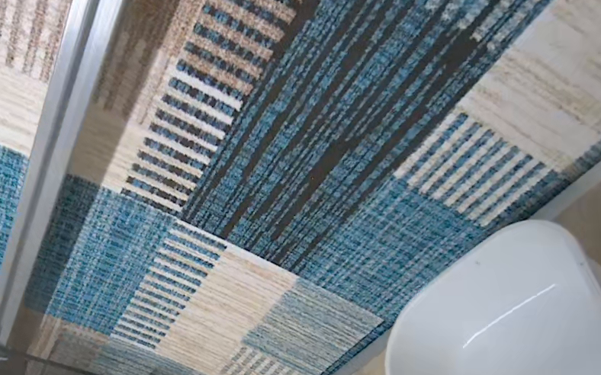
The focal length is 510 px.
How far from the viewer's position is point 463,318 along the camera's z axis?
1.458 ft

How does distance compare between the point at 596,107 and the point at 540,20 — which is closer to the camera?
the point at 540,20

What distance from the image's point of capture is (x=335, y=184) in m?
0.488

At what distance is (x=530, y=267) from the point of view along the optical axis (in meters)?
0.408

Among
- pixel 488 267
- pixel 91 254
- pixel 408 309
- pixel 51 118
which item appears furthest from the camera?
pixel 91 254

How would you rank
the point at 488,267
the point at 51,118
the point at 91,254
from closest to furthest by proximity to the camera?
the point at 51,118
the point at 488,267
the point at 91,254

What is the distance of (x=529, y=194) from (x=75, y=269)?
44.6cm

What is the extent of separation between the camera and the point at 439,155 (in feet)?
1.561

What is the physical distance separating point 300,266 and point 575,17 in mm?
283

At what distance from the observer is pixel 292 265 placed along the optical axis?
1.788 feet

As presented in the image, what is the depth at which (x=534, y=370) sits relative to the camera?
0.400m

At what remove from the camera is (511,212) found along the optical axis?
0.511 m

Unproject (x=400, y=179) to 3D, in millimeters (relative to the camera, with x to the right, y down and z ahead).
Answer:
(82, -2, 488)

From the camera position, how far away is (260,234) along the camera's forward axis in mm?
520

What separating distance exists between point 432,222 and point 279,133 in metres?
0.169

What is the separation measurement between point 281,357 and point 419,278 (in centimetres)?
19.2

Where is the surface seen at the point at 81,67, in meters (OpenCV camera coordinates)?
(-0.150, -0.076, 0.345)

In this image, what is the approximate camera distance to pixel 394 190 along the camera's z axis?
49.5 centimetres

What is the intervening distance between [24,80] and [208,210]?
0.642 ft

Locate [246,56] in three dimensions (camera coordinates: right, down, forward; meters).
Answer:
(-0.045, -0.091, 0.416)

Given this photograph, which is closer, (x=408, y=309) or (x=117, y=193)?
(x=408, y=309)

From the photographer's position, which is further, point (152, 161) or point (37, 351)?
point (37, 351)

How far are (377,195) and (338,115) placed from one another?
87 millimetres
